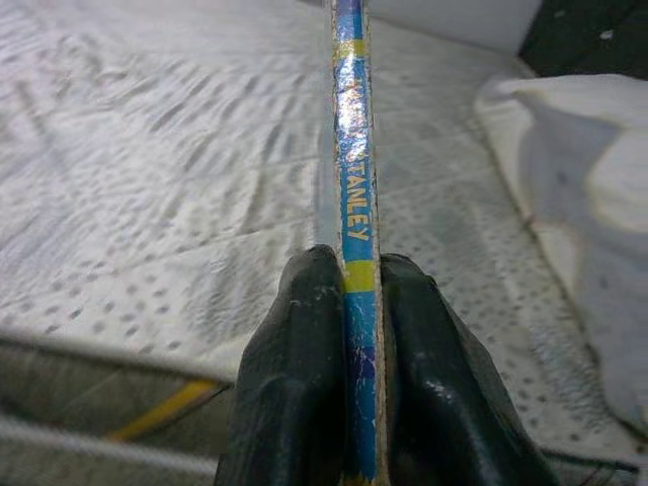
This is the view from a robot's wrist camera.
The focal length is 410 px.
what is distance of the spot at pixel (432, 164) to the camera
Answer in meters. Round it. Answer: Somewhere near 0.61 m.
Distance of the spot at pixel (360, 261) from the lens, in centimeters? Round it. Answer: Somewhere near 8 cm.
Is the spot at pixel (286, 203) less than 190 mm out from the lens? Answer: No.
